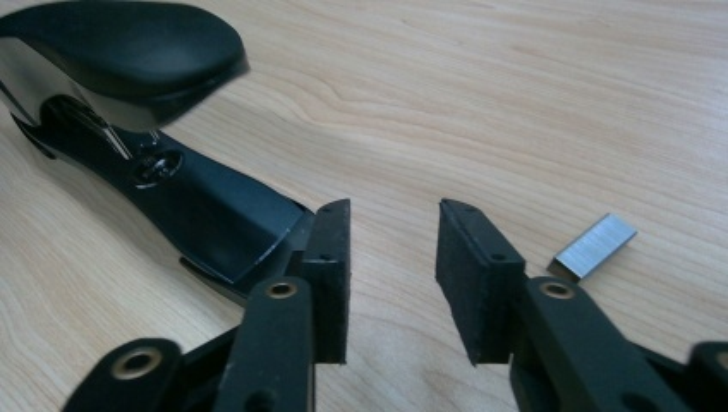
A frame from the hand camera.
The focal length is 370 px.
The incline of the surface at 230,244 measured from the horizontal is 4°.
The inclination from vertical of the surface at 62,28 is 66°.
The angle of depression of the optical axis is 51°.
